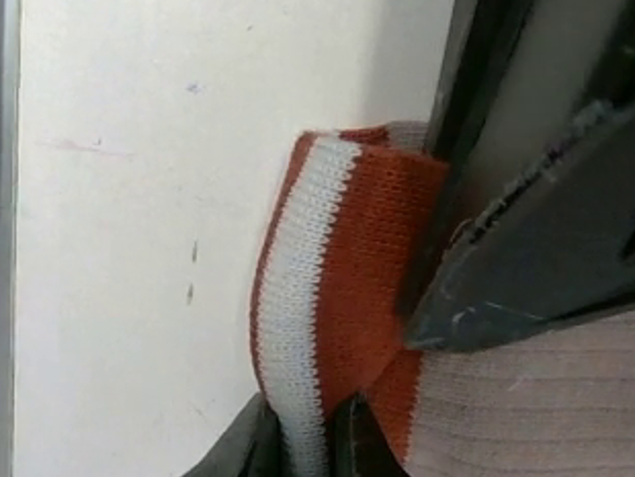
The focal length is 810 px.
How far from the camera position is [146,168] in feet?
0.477

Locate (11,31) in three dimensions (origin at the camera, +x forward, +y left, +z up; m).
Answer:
(0.142, 0.052, 0.035)

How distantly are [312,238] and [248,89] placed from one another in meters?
0.035

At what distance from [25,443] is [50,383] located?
0.015 m

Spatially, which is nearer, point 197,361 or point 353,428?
point 353,428

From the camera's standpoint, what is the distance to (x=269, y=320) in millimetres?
126

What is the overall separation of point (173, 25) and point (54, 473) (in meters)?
0.091

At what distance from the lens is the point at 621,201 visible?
8.1 cm

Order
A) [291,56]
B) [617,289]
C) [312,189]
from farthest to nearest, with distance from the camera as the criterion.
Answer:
[291,56] → [312,189] → [617,289]

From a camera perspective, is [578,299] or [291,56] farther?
[291,56]

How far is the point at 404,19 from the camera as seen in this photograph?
0.449ft

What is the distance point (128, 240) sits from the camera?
0.488 ft

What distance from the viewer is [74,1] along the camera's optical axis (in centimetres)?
13.9

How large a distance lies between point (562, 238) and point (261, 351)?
5.7 cm

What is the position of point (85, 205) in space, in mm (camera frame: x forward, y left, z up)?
(148, 42, 6)

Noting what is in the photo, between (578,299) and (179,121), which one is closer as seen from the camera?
(578,299)

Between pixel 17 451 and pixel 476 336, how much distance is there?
9.9 centimetres

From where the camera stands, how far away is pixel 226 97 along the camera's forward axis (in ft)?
0.465

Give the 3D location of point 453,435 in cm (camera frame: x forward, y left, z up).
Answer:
(15.3, -2.6, -3.8)

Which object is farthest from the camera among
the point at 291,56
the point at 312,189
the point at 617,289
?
the point at 291,56

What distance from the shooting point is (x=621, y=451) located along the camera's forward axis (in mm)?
152

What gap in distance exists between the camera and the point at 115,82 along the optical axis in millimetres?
142
